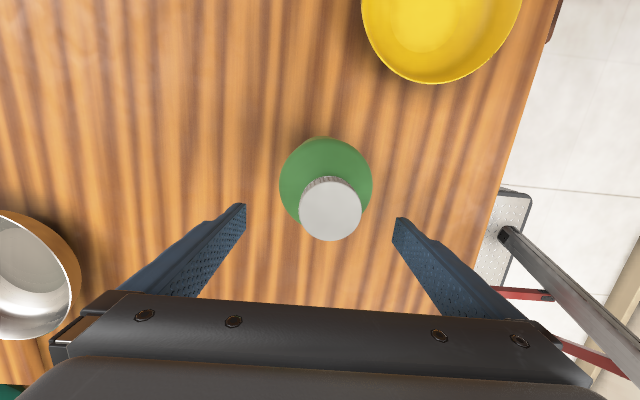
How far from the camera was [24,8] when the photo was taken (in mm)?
298

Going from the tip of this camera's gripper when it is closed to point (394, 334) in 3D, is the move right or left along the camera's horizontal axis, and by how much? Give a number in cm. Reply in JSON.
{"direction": "right", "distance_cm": 2.0}

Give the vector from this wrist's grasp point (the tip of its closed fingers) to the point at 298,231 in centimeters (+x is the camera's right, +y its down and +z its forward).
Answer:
(-3.6, 3.2, 18.1)

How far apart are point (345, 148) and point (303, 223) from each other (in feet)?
0.266

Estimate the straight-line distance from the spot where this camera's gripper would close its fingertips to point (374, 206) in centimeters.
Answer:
19.2

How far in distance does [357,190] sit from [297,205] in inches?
1.98

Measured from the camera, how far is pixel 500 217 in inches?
37.73

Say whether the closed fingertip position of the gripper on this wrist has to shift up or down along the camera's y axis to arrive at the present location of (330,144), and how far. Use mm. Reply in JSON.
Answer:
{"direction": "up", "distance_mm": 66}

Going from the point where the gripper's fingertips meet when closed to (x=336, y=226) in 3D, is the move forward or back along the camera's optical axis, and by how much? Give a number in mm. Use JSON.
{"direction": "back", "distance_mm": 57}

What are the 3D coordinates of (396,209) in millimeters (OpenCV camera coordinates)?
(123, 15, 381)

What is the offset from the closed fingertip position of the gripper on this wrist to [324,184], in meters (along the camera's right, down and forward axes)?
(0.002, -0.029, -0.065)

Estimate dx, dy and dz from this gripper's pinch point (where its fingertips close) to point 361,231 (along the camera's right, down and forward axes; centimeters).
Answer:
(6.8, 3.2, 18.3)

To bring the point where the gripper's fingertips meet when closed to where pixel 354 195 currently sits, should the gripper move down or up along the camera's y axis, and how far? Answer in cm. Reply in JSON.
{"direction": "up", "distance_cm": 2.3}

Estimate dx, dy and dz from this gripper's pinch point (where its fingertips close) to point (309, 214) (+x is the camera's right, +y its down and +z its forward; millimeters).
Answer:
(-7, -11, -60)

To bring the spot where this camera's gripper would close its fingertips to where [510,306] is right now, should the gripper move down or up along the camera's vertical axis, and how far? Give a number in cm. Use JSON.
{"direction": "down", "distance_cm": 2.5}

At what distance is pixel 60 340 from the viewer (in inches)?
2.61

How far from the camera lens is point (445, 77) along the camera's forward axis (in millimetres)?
292

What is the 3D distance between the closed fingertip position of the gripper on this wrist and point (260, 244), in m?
0.218

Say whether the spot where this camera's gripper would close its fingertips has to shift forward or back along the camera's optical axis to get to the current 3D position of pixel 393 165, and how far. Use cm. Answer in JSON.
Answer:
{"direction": "forward", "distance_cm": 15.4}

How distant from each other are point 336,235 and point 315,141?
88 mm
